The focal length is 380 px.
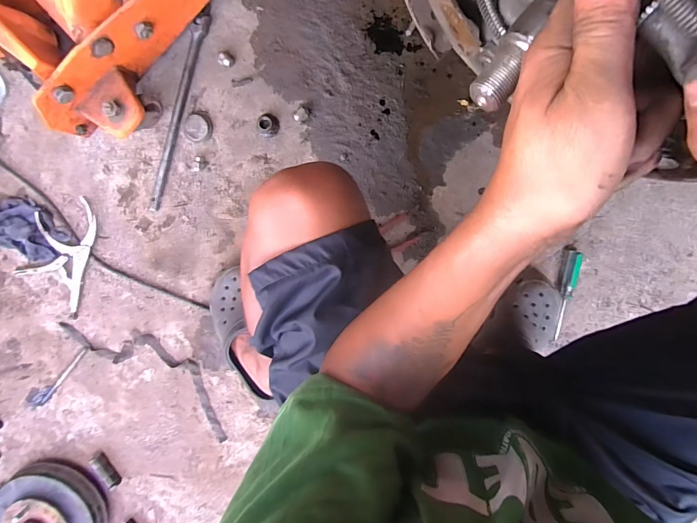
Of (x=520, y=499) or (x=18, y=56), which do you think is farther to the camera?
(x=18, y=56)

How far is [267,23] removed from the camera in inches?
26.57

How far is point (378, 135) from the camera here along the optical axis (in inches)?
26.96

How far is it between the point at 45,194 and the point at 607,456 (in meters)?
0.977

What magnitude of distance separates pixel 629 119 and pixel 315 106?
60.6cm

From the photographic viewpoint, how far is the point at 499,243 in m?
0.194

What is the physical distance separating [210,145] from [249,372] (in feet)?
1.387

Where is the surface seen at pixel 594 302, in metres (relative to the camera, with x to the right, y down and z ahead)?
(0.456, 0.076, 0.702)

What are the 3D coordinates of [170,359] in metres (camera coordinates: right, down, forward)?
(-0.358, 0.196, 0.761)

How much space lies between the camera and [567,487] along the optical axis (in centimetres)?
30.6

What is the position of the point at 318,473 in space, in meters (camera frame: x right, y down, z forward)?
(-0.018, 0.127, 0.227)

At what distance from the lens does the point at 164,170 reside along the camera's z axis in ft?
2.355

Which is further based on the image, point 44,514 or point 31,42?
point 44,514

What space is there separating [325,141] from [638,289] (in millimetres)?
639

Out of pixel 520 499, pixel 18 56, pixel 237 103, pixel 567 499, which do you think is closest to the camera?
pixel 520 499

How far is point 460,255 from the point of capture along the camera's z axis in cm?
20.9

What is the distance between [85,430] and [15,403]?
0.158 metres

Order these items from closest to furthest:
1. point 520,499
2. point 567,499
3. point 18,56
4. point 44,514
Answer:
point 520,499
point 567,499
point 18,56
point 44,514

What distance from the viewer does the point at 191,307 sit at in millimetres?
762

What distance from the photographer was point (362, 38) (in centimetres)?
66.6

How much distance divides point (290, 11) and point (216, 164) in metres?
0.302

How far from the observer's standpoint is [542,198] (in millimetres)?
169
